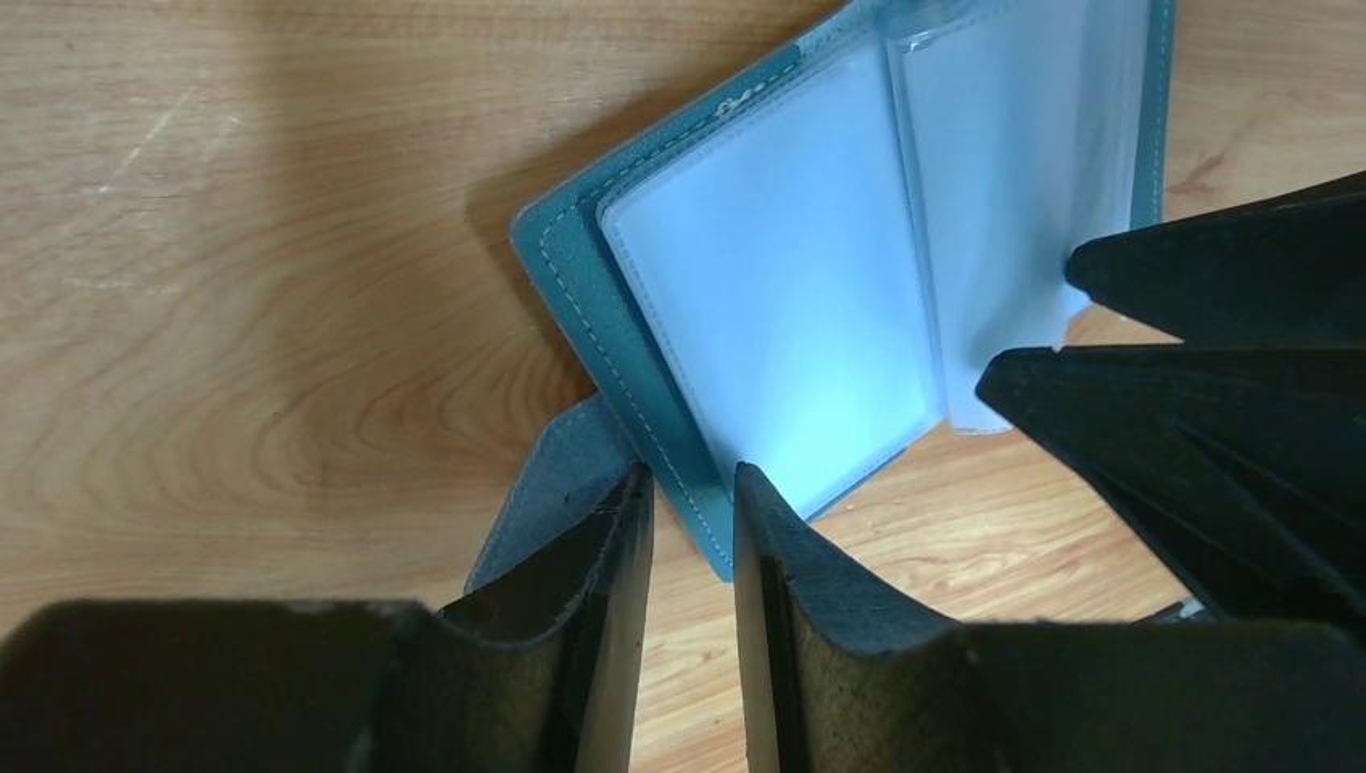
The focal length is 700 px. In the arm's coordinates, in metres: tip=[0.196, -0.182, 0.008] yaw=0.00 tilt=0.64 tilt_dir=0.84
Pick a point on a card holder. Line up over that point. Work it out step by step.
Card holder: pixel (794, 261)
Going straight down, the gripper lands at: (689, 474)
Gap right in the image ≈ 0.018 m
Gap up in the image ≈ 0.046 m
Image right, in the arm's axes = (cos(yaw), sin(yaw)) = (cos(0.00), sin(0.00)) = (1.000, 0.000)
Image up, in the arm's axes = (-sin(yaw), cos(yaw)) = (0.000, 1.000)
Move = gap right * image right + gap up * image up = 0.018 * (1.000, 0.000) + 0.046 * (0.000, 1.000) = (0.018, 0.046) m
Target = tip + move = (0.196, -0.182) + (0.018, 0.046) = (0.214, -0.136) m
Length of the move = sqrt(0.018^2 + 0.046^2) = 0.049 m
Lined up before the move (within 0.02 m)? 0.049 >= 0.02, so no
